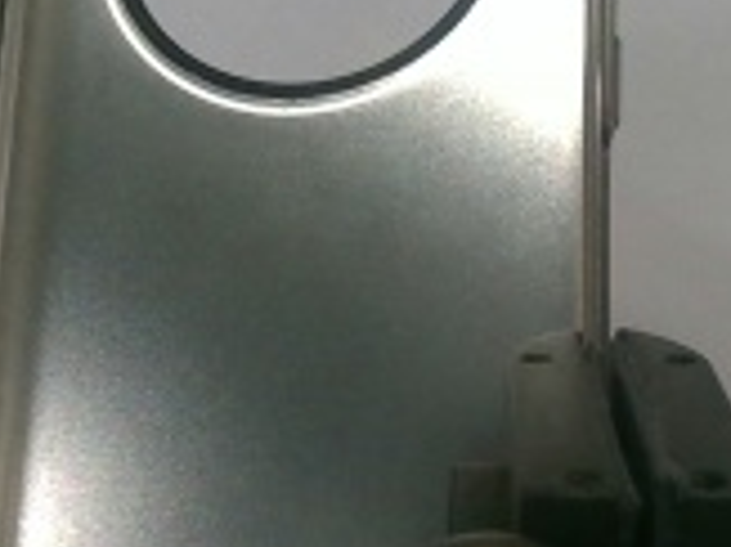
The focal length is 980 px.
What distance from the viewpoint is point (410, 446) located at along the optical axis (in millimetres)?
100

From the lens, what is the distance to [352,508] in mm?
99

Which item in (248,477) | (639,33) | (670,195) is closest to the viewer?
(248,477)

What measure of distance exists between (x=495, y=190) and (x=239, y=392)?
3.5cm

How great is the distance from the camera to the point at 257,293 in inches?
4.26

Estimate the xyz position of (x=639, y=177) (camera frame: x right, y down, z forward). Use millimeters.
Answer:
(66, -23, 230)

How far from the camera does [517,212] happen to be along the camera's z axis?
0.106 m

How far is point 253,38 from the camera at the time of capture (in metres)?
0.288

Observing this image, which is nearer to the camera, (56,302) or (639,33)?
(56,302)

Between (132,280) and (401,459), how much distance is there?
0.036 meters

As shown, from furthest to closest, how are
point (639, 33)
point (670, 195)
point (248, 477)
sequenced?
point (639, 33), point (670, 195), point (248, 477)

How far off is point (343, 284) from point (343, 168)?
0.014 meters

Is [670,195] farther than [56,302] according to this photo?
Yes

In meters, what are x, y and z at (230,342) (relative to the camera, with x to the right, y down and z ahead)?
(-0.014, 0.008, 0.106)

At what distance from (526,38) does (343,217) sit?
3.2cm

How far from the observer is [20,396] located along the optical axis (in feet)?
0.354

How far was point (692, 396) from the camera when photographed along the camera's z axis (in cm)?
8.5

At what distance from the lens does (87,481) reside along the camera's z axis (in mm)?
104

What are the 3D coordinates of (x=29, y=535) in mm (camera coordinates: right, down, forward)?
(-34, 27, 103)

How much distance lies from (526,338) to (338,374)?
0.066 feet

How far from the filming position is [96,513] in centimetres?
10.3
